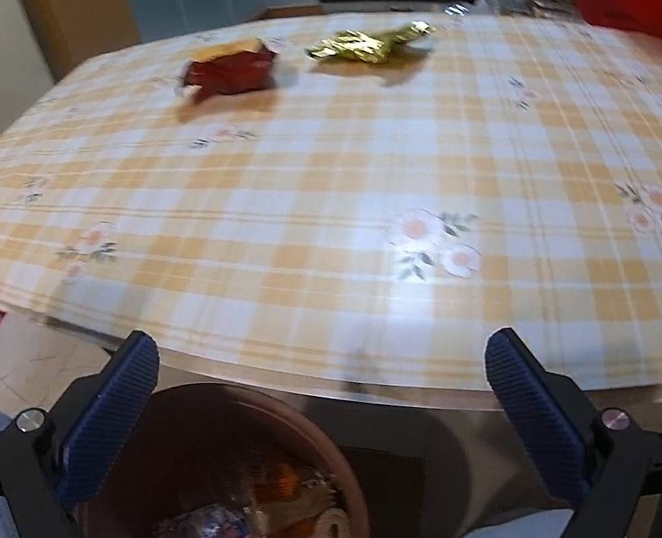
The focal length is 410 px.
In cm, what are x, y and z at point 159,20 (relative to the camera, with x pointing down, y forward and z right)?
(-93.6, 126.1, -66.5)

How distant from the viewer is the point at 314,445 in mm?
307

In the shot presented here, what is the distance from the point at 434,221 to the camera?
27.4 cm

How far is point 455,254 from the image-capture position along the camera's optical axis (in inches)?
10.05

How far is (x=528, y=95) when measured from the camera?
1.186ft

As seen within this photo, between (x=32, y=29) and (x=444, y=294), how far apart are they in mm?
1238

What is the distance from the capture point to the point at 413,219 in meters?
0.279

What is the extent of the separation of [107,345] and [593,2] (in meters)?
1.010

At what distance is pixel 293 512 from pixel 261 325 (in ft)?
0.722

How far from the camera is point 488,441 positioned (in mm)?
603

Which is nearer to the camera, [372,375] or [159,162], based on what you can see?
[372,375]

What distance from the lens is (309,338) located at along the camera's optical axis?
23.3cm

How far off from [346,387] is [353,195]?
147 mm

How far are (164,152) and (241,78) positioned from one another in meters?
0.124

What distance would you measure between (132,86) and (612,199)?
0.631 metres

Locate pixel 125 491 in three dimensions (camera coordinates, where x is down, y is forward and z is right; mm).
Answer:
(229, 329, -201)

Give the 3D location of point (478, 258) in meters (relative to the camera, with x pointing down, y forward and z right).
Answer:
(-0.006, 0.250, 0.094)

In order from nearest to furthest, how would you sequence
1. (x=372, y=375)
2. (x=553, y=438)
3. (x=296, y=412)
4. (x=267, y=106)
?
(x=553, y=438)
(x=372, y=375)
(x=296, y=412)
(x=267, y=106)

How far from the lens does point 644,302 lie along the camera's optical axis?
20.6 cm

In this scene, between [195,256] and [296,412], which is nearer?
[195,256]

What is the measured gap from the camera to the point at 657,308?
0.201m

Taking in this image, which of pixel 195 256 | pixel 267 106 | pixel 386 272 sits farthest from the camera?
pixel 267 106

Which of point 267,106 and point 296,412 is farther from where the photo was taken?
point 267,106
